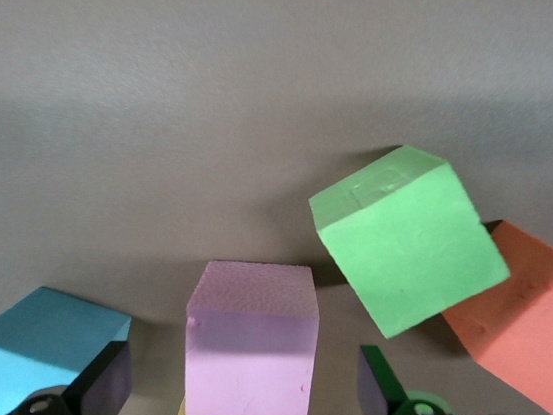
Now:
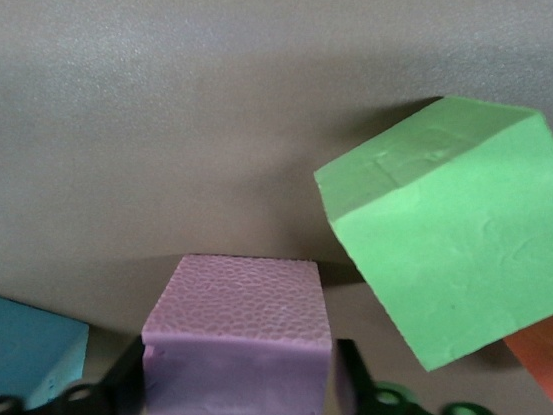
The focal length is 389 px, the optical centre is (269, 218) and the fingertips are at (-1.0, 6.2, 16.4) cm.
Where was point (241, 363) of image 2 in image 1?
[256, 330]
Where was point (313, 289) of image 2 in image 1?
[307, 284]
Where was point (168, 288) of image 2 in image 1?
[201, 282]
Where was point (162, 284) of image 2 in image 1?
[192, 283]
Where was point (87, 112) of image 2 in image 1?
[141, 151]
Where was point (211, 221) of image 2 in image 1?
[231, 235]
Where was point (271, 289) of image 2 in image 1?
[276, 284]
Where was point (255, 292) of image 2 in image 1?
[264, 285]
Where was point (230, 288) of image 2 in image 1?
[246, 282]
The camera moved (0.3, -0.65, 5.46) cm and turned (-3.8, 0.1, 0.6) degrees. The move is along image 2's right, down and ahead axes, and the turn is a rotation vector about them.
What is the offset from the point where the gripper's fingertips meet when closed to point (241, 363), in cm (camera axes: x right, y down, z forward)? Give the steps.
In image 1: (256, 330)
Lens distortion: small
Corrected for the turn = (256, 330) rotated by (3.8, -0.1, -0.6) degrees = (257, 303)
Parallax in y = 303 - 363 = -60 px
Pixels from centre = 303 - 218 = 85 px
Depth = (focal length * move down - pixels from centre * move ahead) / parallax = (389 * (-0.65) - 85 * 5.46) / (-60) = (-252.85 - 464.1) / (-60) = -716.95 / (-60) = 11.9 cm
Right of the camera = (x - centre x) * depth / focal length = (241 - 269) * 11.9 / 389 = -0.9 cm
Down from the camera = (y - centre y) * depth / focal length = (363 - 218) * 11.9 / 389 = 4.4 cm
Offset = (right, down, depth) - fingertips = (-0.9, 4.4, 11.9) - (-1.0, 6.2, 16.4) = (0.1, -1.8, -4.5) cm
Between the fingers? no
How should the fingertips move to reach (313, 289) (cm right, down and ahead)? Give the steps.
In image 1: (307, 284)
Lens distortion: small
Corrected for the turn = (307, 284) rotated by (3.8, -0.1, -0.6) degrees = (307, 257)
Parallax in y = 257 - 289 = -32 px
Pixels from centre = 257 - 218 = 39 px
Depth = (focal length * move down - pixels from centre * move ahead) / parallax = (389 * (-0.65) - 39 * 5.46) / (-32) = (-252.85 - 212.94) / (-32) = -465.79 / (-32) = 14.6 cm
Right of the camera = (x - centre x) * depth / focal length = (313 - 269) * 14.6 / 389 = 1.7 cm
Down from the camera = (y - centre y) * depth / focal length = (289 - 218) * 14.6 / 389 = 2.7 cm
Offset = (right, down, depth) - fingertips = (1.7, 2.7, 14.6) - (-1.0, 6.2, 16.4) = (2.7, -3.5, -1.8) cm
Between the fingers? no
